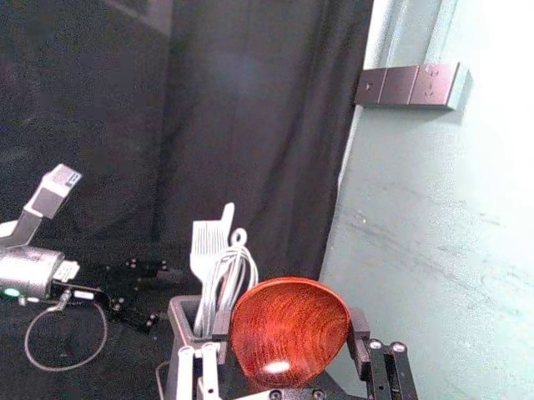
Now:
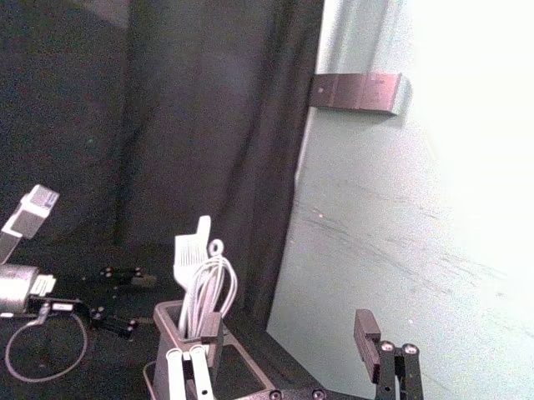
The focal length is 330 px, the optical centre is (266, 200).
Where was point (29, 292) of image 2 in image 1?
[52, 276]
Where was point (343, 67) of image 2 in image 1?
[393, 61]
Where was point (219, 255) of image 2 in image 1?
[240, 245]
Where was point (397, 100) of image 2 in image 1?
[454, 92]
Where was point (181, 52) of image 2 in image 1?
[223, 49]
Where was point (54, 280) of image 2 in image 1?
[78, 267]
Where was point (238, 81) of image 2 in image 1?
[280, 78]
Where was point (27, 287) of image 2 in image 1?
[49, 272]
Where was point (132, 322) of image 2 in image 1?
[152, 316]
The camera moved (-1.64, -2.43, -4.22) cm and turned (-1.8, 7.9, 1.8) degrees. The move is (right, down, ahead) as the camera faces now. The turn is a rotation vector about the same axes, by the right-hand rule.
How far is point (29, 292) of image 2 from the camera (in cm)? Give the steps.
Match in image 1: (52, 276)
Lens distortion: small
With the camera's turn undone = (52, 276) rotated by (1.8, -7.9, -1.8) degrees = (-15, 281)
Disparity in x = -15 - 29 = -44 px
Pixels from centre = -15 - 266 = -281 px
Depth = (focal length * move right - pixels from centre * move ahead) / disparity = (330 * (-1.64) - (-281) * (-4.22)) / (-44) = (-541.2 - 1185.82) / (-44) = -1727.02 / (-44) = 39.3 cm
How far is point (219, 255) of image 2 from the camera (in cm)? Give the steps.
Match in image 1: (240, 245)
Lens distortion: small
With the camera's turn undone = (240, 245) rotated by (1.8, -7.9, -1.8) degrees = (195, 237)
Disparity in x = 195 - 219 = -24 px
Pixels from centre = 195 - 266 = -71 px
Depth = (focal length * move right - pixels from centre * move ahead) / disparity = (330 * (-1.64) - (-71) * (-4.22)) / (-24) = (-541.2 - 299.62) / (-24) = -840.82 / (-24) = 35.0 cm
